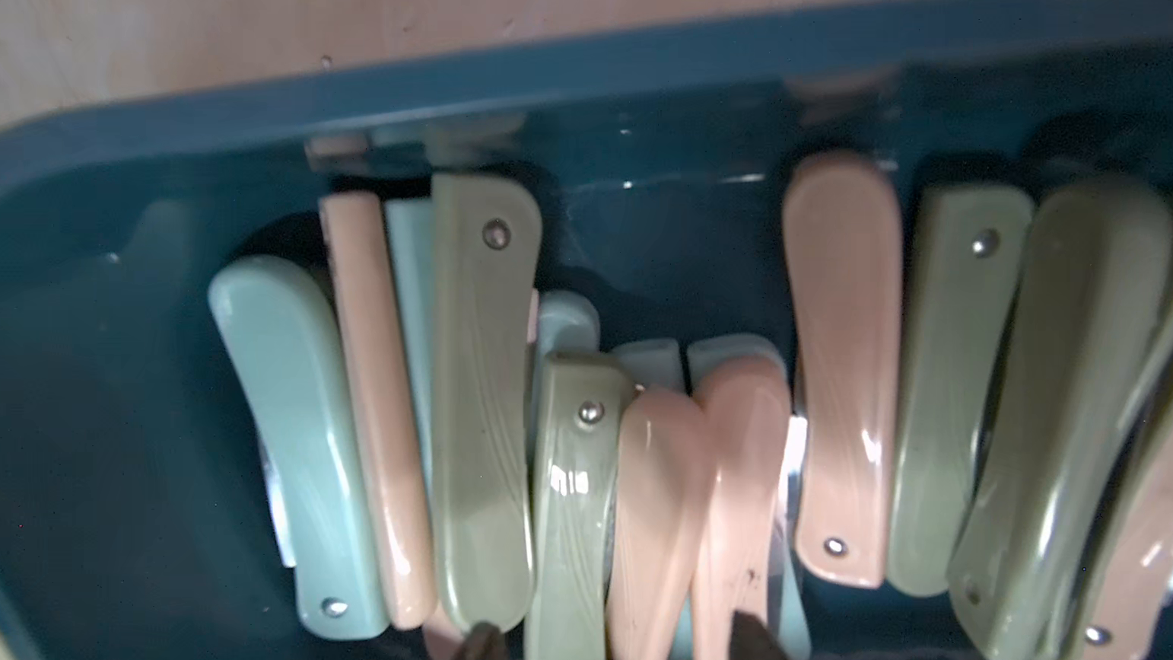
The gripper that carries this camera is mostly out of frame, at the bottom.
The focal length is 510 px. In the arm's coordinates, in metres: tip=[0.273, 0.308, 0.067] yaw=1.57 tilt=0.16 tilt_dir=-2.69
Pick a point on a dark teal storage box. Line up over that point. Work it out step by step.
Dark teal storage box: at (81, 451)
Going straight down, the gripper lands at: (632, 541)
Offset right in the picture ≈ -0.099 m
Offset up in the picture ≈ 0.035 m
Picture right, in the arm's axes = (cos(yaw), sin(yaw)) = (cos(1.57), sin(1.57)) = (0.001, 1.000)
Picture up, in the arm's axes = (-sin(yaw), cos(yaw)) = (-1.000, 0.001)
Move = offset right × picture right + offset up × picture up = -0.099 × (0.001, 1.000) + 0.035 × (-1.000, 0.001) = (-0.035, -0.099) m
New position = tip + move = (0.273, 0.308) + (-0.035, -0.099) = (0.238, 0.209) m
Length of the move = √((-0.035)² + (-0.099)²) = 0.105 m
Already lined up (within 0.02 m)? 0.105 ≥ 0.02, so no
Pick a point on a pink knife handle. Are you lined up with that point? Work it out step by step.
Pink knife handle: at (842, 212)
Going straight down, the gripper lands at: (632, 541)
Offset right in the picture ≈ 0.042 m
Offset up in the picture ≈ 0.073 m
Picture right, in the arm's axes = (cos(yaw), sin(yaw)) = (cos(1.57), sin(1.57)) = (0.001, 1.000)
Picture up, in the arm's axes = (-sin(yaw), cos(yaw)) = (-1.000, 0.001)
Move = offset right × picture right + offset up × picture up = 0.042 × (0.001, 1.000) + 0.073 × (-1.000, 0.001) = (-0.073, 0.042) m
New position = tip + move = (0.273, 0.308) + (-0.073, 0.042) = (0.200, 0.350) m
Length of the move = √((-0.073)² + 0.042²) = 0.084 m
Lined up (within 0.02 m)? 0.084 ≥ 0.02, so no
